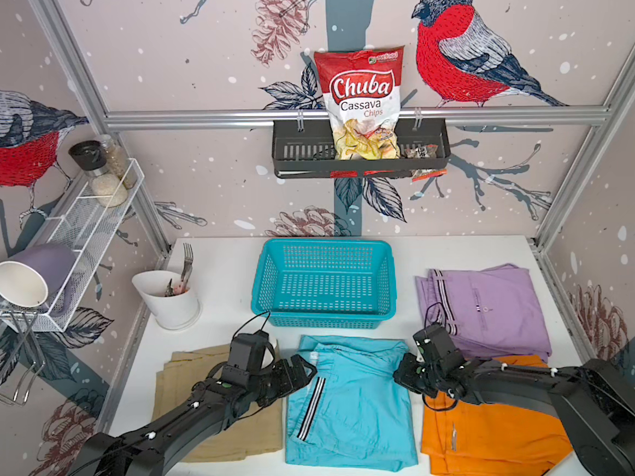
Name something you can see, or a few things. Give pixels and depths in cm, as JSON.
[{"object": "metal utensils in cup", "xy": [181, 286], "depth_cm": 102.0}, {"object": "white utensil holder cup", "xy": [152, 286], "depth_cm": 101.7}, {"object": "glass spice jar on shelf", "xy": [121, 168], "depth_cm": 87.9}]
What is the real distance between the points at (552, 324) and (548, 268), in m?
0.253
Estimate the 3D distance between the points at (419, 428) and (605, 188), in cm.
74.7
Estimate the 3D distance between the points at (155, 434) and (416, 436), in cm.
56.4
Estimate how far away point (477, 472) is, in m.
0.796
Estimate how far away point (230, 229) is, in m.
1.252
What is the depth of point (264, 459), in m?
0.830
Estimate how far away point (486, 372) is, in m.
0.648
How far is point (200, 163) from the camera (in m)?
1.079
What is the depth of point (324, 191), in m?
1.163
